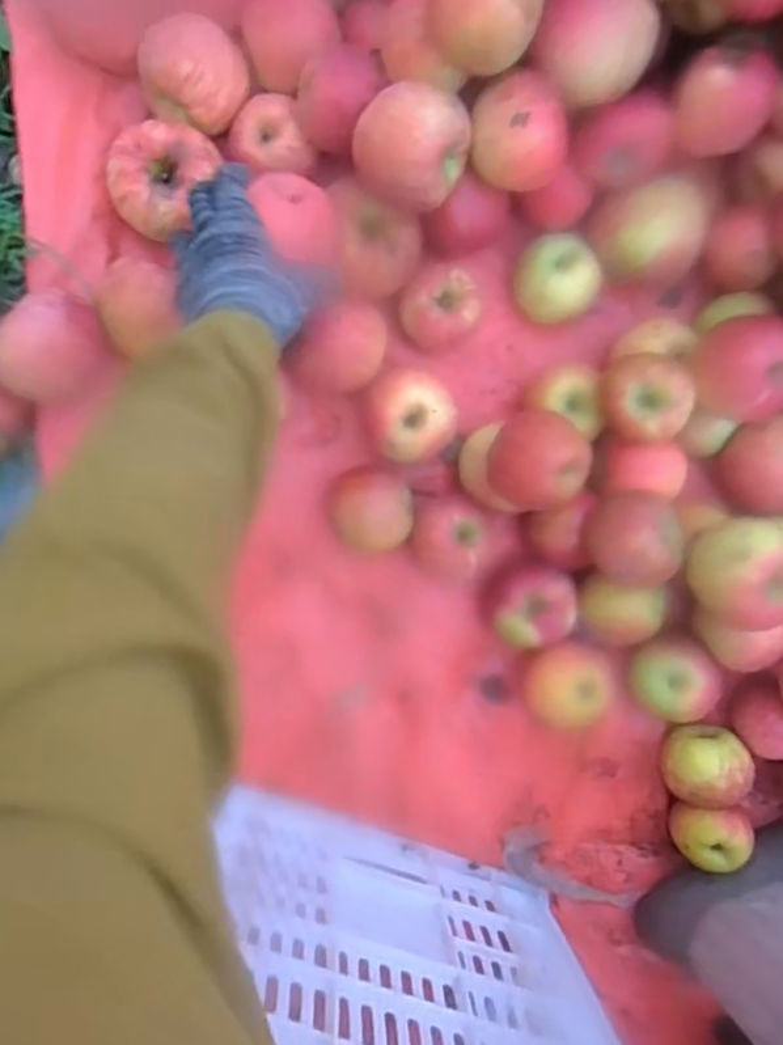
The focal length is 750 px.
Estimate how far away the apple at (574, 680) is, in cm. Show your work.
Opposite edges: (522, 685), (616, 685)
Actual size ≈ 8.0 cm
Size in pixels = 616 - 522 = 94 px
Distance from the camera = focal length * actual size / size in pixels = 750 * 8.0 / 94 = 63.8 cm
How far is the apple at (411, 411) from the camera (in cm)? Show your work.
Opposite edges: (408, 369), (408, 464)
Actual size ≈ 7.9 cm
Size in pixels = 464 - 369 = 95 px
Distance from the camera = focal length * actual size / size in pixels = 750 * 7.9 / 95 = 62.4 cm
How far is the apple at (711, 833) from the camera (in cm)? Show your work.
Opposite edges: (671, 837), (755, 837)
Actual size ≈ 7.3 cm
Size in pixels = 755 - 671 = 84 px
Distance from the camera = focal length * actual size / size in pixels = 750 * 7.3 / 84 = 65.2 cm
